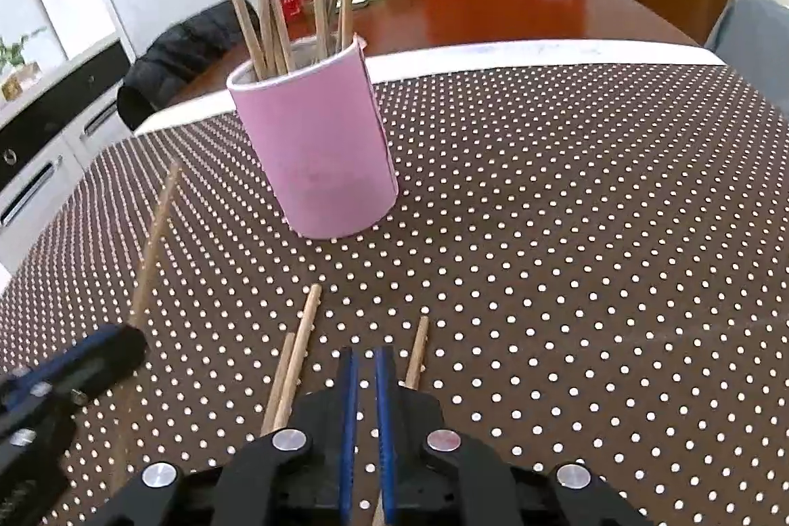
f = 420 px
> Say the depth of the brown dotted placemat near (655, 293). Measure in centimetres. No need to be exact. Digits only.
18
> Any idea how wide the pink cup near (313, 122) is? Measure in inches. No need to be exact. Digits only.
3
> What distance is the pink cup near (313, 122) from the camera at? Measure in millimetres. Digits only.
212
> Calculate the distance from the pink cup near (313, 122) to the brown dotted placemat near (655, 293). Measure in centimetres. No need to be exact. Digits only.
20
